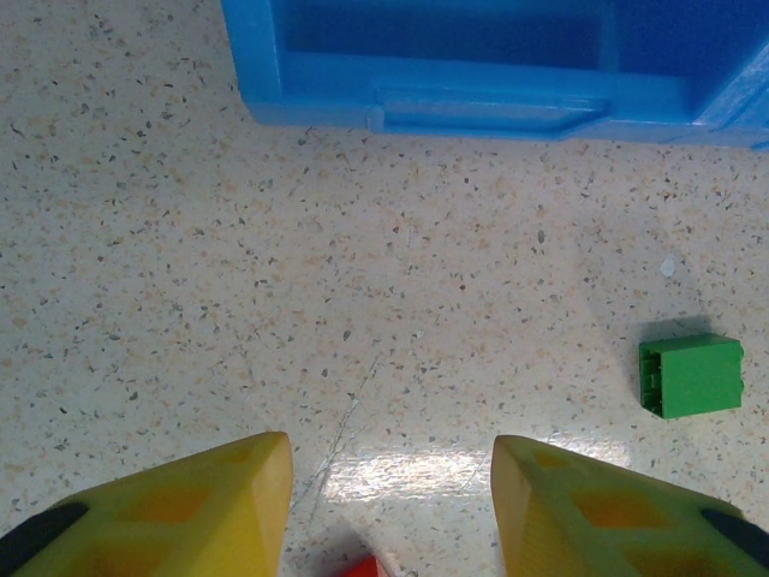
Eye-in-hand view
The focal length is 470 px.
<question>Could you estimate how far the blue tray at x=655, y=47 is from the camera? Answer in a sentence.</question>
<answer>That's 17.0 centimeters.</answer>
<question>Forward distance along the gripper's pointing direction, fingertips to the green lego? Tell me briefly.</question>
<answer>Estimated 10.0 centimeters.</answer>
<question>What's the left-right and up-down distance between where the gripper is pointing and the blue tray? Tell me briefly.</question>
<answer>Just 9.6 centimeters right and 7.4 centimeters up.</answer>
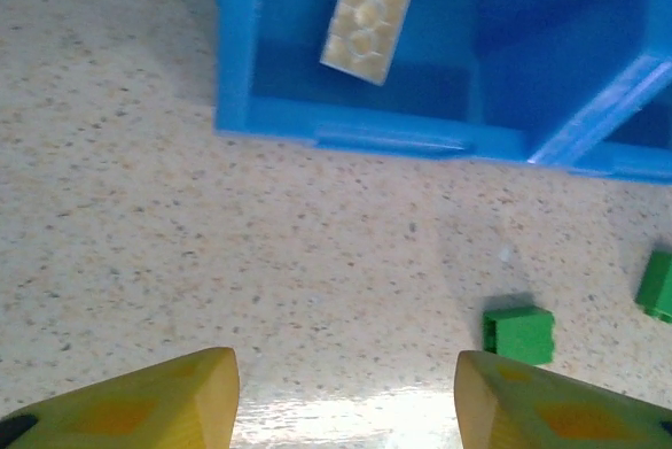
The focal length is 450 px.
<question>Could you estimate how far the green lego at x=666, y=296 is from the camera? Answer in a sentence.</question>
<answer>That's 28.7 centimeters.</answer>
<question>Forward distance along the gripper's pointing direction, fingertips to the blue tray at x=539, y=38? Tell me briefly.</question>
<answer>Estimated 14.8 centimeters.</answer>
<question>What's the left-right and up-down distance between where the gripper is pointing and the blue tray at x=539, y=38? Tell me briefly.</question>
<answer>Just 8.6 centimeters right and 5.1 centimeters up.</answer>
